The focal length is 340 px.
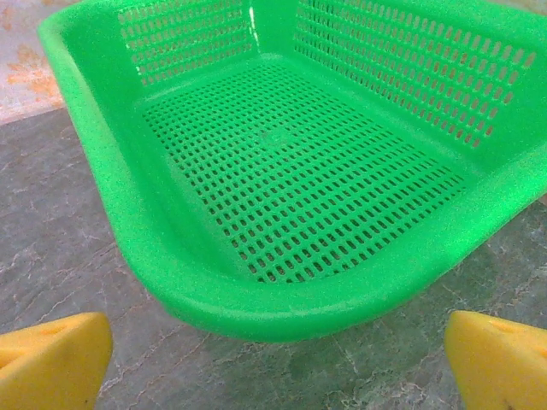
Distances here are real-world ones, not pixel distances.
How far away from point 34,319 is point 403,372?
0.211 meters

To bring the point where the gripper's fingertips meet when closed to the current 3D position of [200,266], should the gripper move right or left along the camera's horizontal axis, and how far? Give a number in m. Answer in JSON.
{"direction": "left", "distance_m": 0.024}

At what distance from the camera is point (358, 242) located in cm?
20.9

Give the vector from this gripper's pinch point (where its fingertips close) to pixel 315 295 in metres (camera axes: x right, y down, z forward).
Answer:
(0.011, -0.009, 0.001)

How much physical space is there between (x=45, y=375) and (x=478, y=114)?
269mm

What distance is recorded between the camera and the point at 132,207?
11.9cm

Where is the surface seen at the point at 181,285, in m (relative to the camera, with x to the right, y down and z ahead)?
(-0.028, 0.025, 0.098)

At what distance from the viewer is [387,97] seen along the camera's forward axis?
29.5cm

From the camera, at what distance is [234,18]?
36.3 centimetres

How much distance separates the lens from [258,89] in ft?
1.157

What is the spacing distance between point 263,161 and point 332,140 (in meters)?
0.061

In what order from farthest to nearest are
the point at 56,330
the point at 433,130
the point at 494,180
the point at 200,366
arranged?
the point at 433,130 > the point at 200,366 > the point at 494,180 > the point at 56,330

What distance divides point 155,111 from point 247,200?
167 mm

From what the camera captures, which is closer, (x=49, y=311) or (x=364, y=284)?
(x=364, y=284)

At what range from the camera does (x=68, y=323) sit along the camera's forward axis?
0.082 m

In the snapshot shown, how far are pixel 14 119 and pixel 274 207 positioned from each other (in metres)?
0.333

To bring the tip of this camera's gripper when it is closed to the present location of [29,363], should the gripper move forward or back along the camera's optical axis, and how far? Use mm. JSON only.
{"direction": "back", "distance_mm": 28}

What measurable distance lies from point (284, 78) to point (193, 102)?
3.99 inches

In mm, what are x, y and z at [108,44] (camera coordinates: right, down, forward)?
(-158, -147, 310)

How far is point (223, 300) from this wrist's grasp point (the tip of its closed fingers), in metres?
0.017

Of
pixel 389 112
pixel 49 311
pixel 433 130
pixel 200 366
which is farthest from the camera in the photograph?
pixel 389 112

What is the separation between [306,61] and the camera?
371 mm

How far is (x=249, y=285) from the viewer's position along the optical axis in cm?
9.9

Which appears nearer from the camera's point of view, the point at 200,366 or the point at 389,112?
the point at 200,366

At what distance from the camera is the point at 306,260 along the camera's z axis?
20.4 centimetres

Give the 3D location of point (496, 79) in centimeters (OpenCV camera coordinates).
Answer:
(14.2, -8.0, 21.5)

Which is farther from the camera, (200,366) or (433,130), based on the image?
(433,130)
